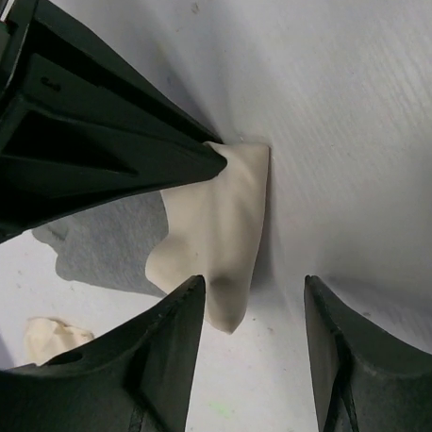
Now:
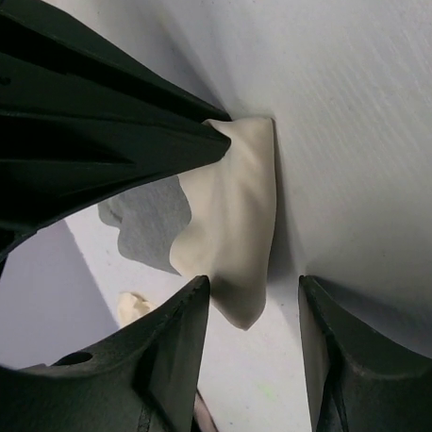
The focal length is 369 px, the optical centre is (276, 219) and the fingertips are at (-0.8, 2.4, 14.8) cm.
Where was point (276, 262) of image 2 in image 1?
[256, 277]
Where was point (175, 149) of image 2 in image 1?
[179, 164]
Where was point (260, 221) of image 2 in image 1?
[251, 234]
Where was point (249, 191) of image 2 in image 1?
[244, 206]
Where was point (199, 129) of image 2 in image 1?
[203, 148]
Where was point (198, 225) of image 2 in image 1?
[179, 238]
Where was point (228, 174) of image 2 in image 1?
[223, 190]
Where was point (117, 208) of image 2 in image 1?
[60, 226]
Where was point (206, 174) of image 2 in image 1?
[194, 191]
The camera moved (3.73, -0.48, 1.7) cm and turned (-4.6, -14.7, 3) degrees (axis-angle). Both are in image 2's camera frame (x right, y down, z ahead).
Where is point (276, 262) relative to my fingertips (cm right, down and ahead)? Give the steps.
Same point in image 1: (256, 277)
Lens distortion: small
With the camera's turn undone = (256, 277) rotated by (4.6, 14.7, -3) degrees = (354, 246)
Disparity in x = 354 - 276 = 78 px
Pixels from centre = 354 - 276 = 78 px
Depth = (focal length * move right - pixels from centre * move ahead) / disparity = (369 * 3.73 - 78 * 1.7) / 78 = (1376.37 - 132.6) / 78 = 1243.77 / 78 = 15.9 cm
Right of the camera = (x - centre x) * depth / focal length = (276 - 276) * 15.9 / 369 = 0.0 cm
Down from the camera = (y - centre y) * depth / focal length = (262 - 219) * 15.9 / 369 = 1.9 cm
Offset = (right, down, depth) - fingertips = (0.0, 1.9, 15.9) - (-0.8, 2.4, 14.8) = (0.8, -0.5, 1.1) cm
Between the fingers? maybe
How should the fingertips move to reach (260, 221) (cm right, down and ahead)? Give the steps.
Same point in image 1: (251, 234)
Lens distortion: small
With the camera's turn undone = (251, 234) rotated by (4.6, 14.7, -3) degrees = (347, 203)
Disparity in x = 347 - 260 = 87 px
Pixels from centre = 347 - 276 = 71 px
Depth = (focal length * move right - pixels from centre * move ahead) / disparity = (369 * 3.73 - 71 * 1.7) / 87 = (1376.37 - 120.7) / 87 = 1255.67 / 87 = 14.4 cm
Right of the camera = (x - centre x) * depth / focal length = (260 - 276) * 14.4 / 369 = -0.6 cm
Down from the camera = (y - centre y) * depth / focal length = (221 - 219) * 14.4 / 369 = 0.1 cm
Offset = (right, down, depth) - fingertips = (-0.6, 0.1, 14.4) - (-0.8, 2.4, 14.8) = (0.2, -2.3, -0.4) cm
Between the fingers? no
